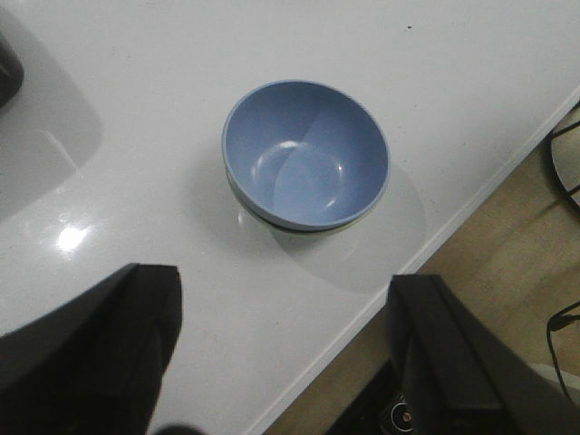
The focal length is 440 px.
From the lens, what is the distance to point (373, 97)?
457mm

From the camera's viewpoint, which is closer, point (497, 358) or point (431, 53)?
point (497, 358)

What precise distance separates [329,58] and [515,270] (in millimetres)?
1004

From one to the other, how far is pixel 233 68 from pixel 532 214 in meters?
1.136

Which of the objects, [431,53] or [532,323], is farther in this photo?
[532,323]

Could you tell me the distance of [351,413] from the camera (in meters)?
1.026

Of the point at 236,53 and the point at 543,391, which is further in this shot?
the point at 236,53

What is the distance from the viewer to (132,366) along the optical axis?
3.10 inches

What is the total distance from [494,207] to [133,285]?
134.9 cm

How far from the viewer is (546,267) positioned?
123.2 cm

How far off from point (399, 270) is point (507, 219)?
3.425 feet

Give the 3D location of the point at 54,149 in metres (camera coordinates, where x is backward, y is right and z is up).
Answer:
(-0.427, -0.225, 0.046)

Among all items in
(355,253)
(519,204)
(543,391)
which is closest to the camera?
(543,391)

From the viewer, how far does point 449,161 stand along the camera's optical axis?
42.7 centimetres

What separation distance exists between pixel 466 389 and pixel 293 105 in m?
0.337

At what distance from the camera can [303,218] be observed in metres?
0.371

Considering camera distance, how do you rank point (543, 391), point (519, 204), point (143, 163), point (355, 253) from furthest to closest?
1. point (519, 204)
2. point (143, 163)
3. point (355, 253)
4. point (543, 391)

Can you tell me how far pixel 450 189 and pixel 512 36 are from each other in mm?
206

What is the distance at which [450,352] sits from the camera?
82mm

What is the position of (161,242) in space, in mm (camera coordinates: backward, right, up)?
(-391, -113, -40)

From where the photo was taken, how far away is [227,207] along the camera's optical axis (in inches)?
15.98

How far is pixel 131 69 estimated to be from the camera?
1.529 feet

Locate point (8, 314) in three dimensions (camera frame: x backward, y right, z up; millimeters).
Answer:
(-364, -229, -96)
